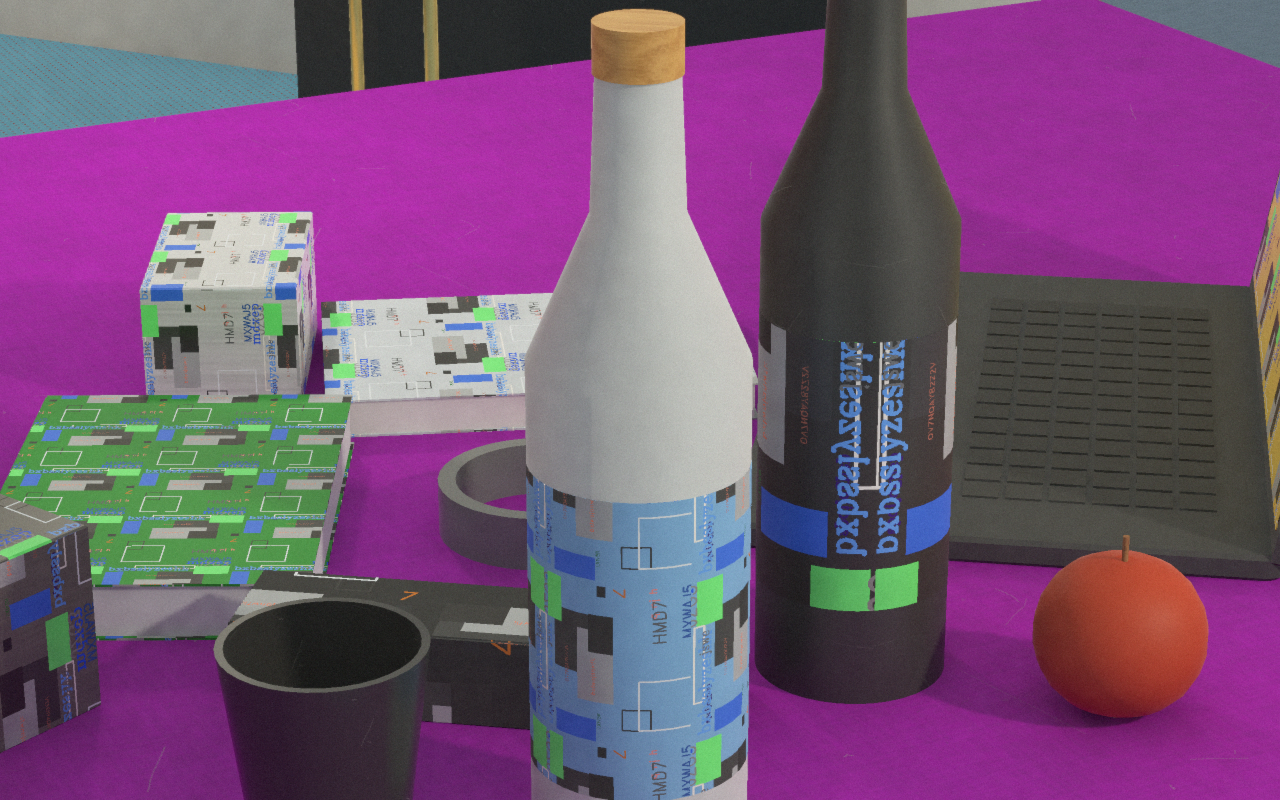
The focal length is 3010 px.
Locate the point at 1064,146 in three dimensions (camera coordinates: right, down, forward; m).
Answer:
(0.264, -0.158, 1.874)

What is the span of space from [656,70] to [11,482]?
18.89 inches

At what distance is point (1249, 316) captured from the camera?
1550 millimetres

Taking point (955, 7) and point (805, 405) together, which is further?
point (955, 7)

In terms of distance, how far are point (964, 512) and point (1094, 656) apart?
0.634 feet

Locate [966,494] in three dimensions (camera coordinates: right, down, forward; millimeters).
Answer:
(144, 42, 1333)

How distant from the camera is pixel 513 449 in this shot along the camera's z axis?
1357mm

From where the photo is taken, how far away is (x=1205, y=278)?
164.2 centimetres

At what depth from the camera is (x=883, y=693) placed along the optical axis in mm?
1174

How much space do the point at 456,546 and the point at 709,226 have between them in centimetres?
46.7

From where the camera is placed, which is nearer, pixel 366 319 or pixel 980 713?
pixel 980 713

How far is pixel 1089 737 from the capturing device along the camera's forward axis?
3.765 feet

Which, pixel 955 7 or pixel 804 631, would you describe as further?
pixel 955 7

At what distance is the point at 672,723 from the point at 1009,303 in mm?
605

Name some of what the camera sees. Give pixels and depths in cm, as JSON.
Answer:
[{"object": "box", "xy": [230, 304], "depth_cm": 144.0}]

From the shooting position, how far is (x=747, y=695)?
1.041 meters

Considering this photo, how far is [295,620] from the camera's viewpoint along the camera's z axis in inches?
41.63

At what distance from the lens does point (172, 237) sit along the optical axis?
1507 millimetres
